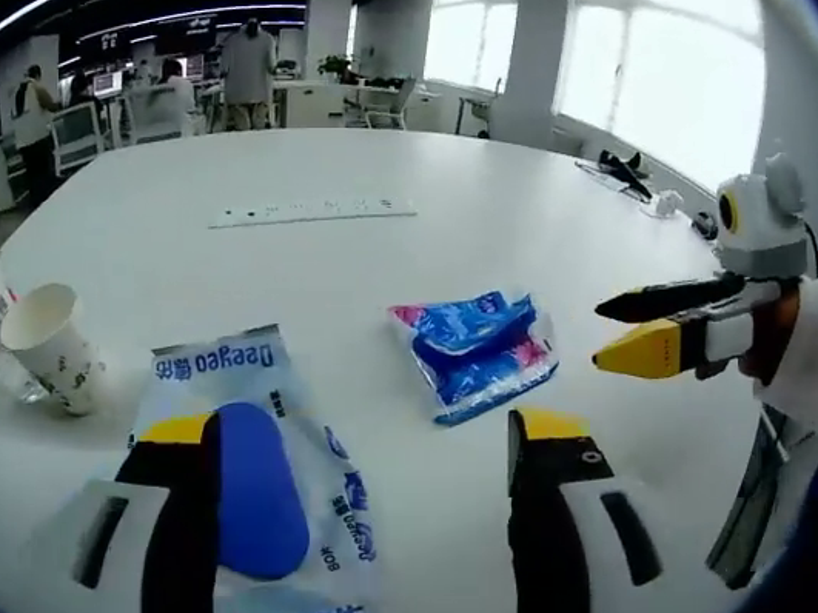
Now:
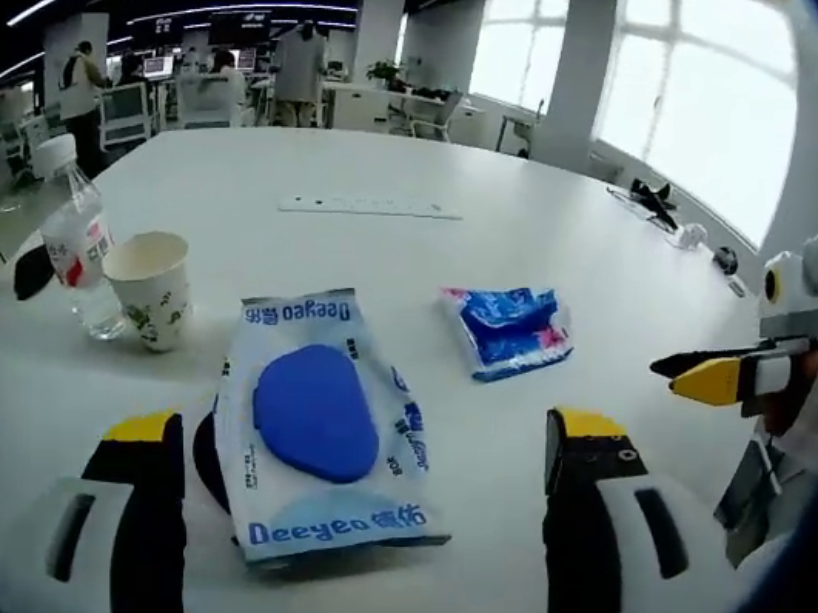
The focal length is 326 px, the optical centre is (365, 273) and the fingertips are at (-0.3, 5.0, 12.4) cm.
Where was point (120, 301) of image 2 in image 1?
[24, 367]
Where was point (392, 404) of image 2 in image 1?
[327, 476]
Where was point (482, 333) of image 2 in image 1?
[443, 363]
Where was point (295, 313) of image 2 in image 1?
[208, 363]
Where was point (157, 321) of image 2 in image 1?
[62, 386]
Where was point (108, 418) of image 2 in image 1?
[36, 495]
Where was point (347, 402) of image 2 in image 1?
[271, 477]
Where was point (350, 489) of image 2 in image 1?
[277, 586]
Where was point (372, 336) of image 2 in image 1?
[302, 384]
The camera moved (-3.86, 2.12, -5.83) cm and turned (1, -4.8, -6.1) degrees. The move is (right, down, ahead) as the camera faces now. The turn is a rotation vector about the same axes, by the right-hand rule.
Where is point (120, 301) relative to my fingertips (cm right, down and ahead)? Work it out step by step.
Same point in image 1: (24, 367)
Lens distortion: too large to triangulate
Depth by eye ≈ 19.1 cm
Right of the camera ≈ -18.2 cm
Down from the camera ≈ 2.0 cm
Offset = (right, down, depth) - fingertips = (-18.2, 2.0, 19.1) - (-0.3, 5.0, 12.4) = (-17.9, -3.0, 6.7) cm
Is that point where the fingertips would close? no
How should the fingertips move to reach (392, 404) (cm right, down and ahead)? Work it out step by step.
Same point in image 1: (327, 476)
Lens distortion: too large to triangulate
Depth by eye ≈ 21.2 cm
Right of the camera ≈ 1.8 cm
Down from the camera ≈ 9.0 cm
Offset = (right, down, depth) - fingertips = (1.8, 9.0, 21.2) - (-0.3, 5.0, 12.4) = (2.1, 4.0, 8.8) cm
Is that point where the fingertips would close? no
